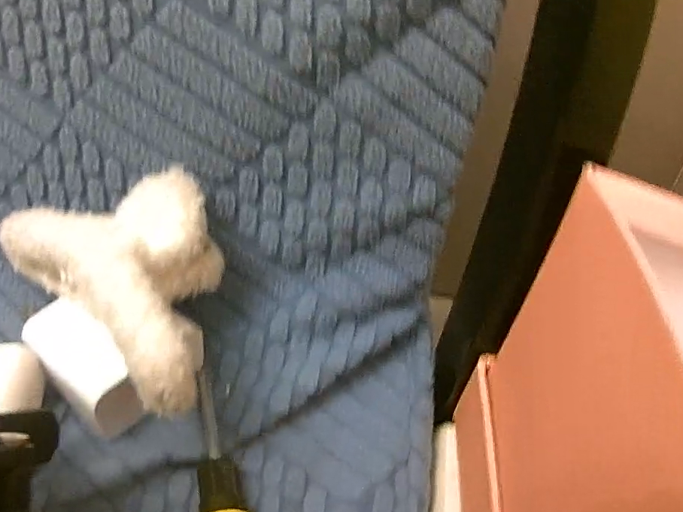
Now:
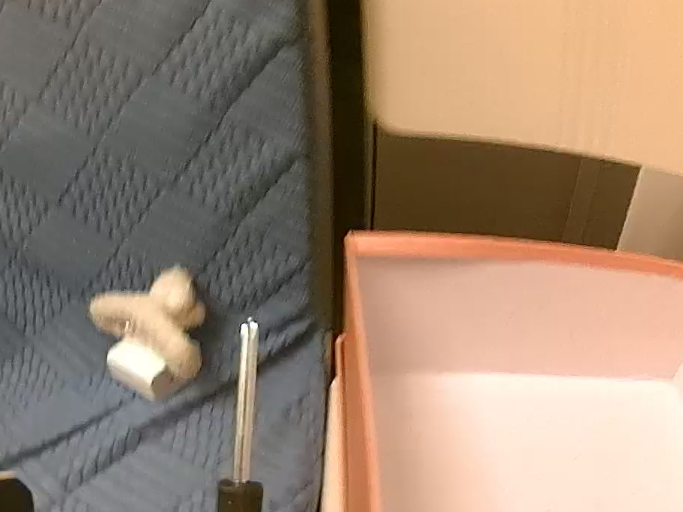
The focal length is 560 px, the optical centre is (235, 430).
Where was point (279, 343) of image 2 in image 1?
[364, 346]
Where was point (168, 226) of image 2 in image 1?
[170, 81]
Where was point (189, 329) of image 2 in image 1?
[185, 300]
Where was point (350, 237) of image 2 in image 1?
[589, 176]
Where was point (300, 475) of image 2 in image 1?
out of view
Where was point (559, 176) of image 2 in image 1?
[674, 145]
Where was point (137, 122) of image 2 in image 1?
out of view
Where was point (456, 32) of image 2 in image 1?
out of view
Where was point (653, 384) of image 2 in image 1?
out of view
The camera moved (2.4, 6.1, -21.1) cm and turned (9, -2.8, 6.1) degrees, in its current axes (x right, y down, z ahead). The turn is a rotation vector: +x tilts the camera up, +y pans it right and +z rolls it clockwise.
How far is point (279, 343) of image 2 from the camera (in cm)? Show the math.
In image 1: (364, 346)
Lens distortion: small
With the camera's turn undone = (364, 346) rotated by (-9, 2.8, -6.1) degrees = (386, 419)
Disparity in x = 386 - 279 = 107 px
Pixels from centre = 386 - 235 = 151 px
Depth = (focal length · move right - pixels from centre · move ahead) / disparity = (560 · 2.4 - 151 · (-21.1)) / 107 = (1344 - (-3186.1)) / 107 = 4530.1 / 107 = 42.3 cm
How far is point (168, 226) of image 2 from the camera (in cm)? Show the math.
In image 1: (170, 81)
Lens distortion: too large to triangulate
Depth by eye ≈ 39.0 cm
